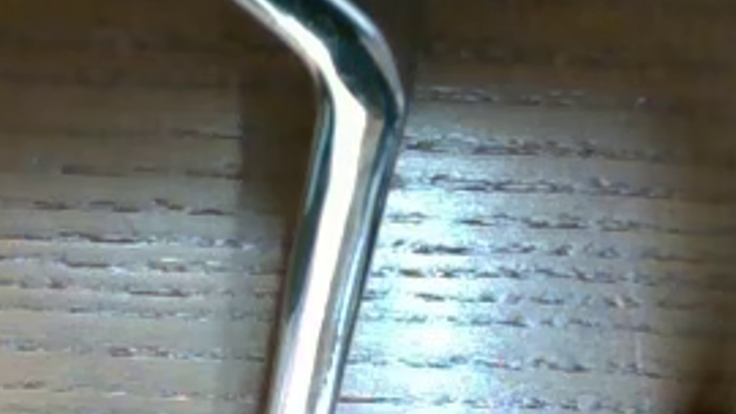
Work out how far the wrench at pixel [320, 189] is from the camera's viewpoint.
2.9 in
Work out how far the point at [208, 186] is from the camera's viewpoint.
3.0 in
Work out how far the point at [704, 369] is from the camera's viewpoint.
3.7 in
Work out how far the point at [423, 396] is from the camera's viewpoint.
3.7 in
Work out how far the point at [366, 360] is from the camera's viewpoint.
3.5 in
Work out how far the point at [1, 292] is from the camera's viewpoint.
3.2 in
